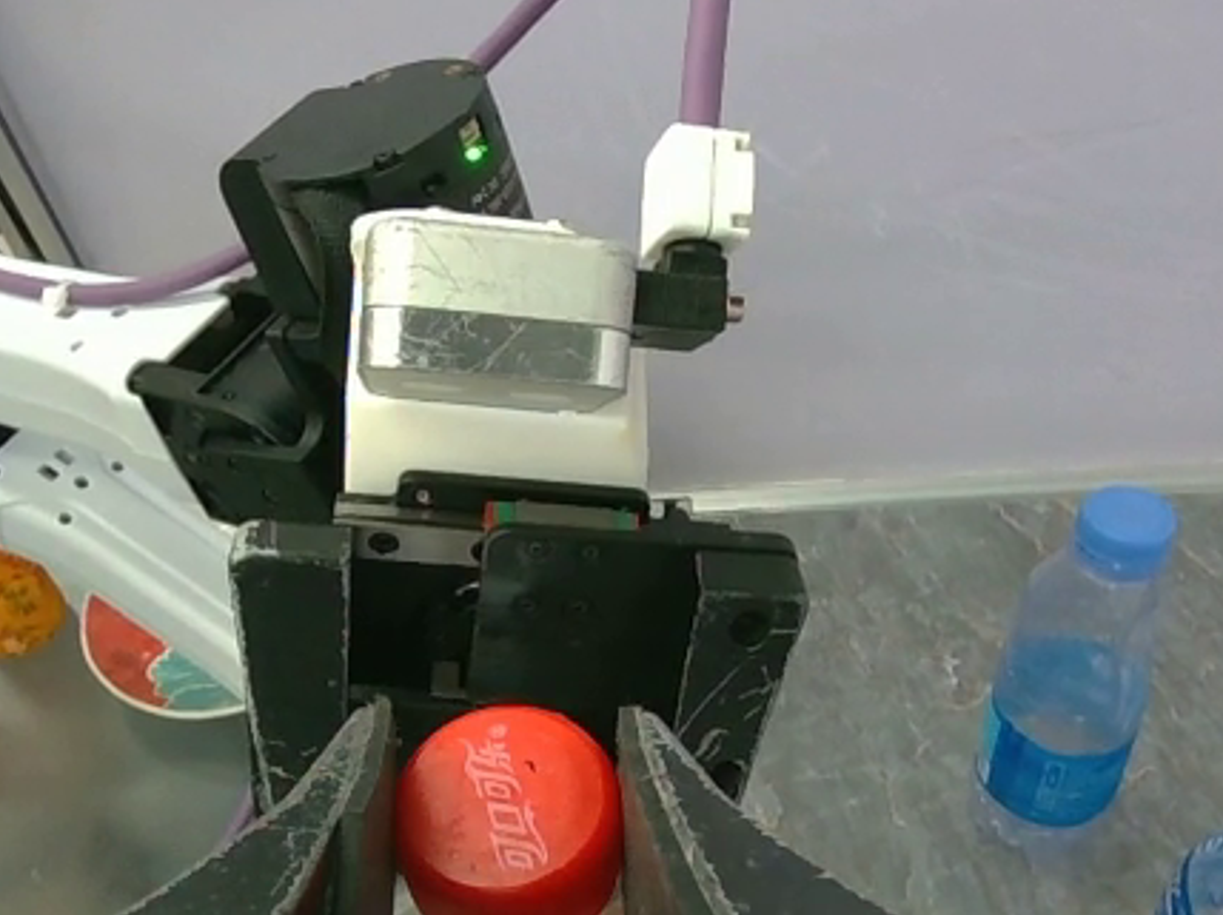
Sweeping sideways from the photo's centre, which direction gets you to the edge without ever passing the blue-labelled bottle at (x=1067, y=699), right or left?
=> left
Would the horizontal pixel coordinate of the centre be larger than that of the blue-labelled bottle at (x=1067, y=699)?
=> no
If held right in front of the wrist camera, which would block more of the view, the blue cap at (x=1124, y=534) or the blue-labelled bottle at (x=1067, y=699)?
=> the blue-labelled bottle
Were the photo reflected across its vertical midline, where would the blue cap at (x=1124, y=534) end up, right or left?
=> left
With y measured downward from the top of the image, whose center has the higher y number, the blue-labelled bottle at (x=1067, y=699) or the blue cap at (x=1124, y=534)?
=> the blue-labelled bottle
